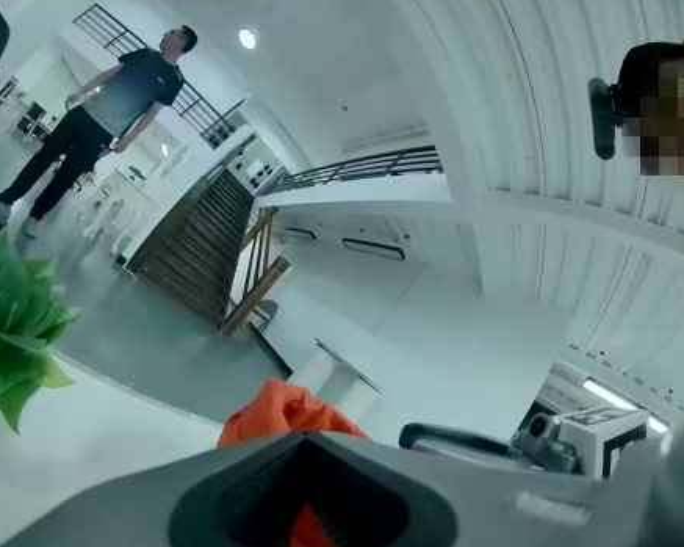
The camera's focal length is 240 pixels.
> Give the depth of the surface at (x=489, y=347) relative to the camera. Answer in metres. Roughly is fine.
2.24 metres.
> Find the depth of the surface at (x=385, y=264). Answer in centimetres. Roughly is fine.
346 centimetres.
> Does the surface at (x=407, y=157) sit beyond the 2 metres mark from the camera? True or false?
True.
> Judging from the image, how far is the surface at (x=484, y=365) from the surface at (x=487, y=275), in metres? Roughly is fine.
0.94 metres.
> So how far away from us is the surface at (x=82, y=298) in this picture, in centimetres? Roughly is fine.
100 centimetres.
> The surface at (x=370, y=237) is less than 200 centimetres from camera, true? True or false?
False.
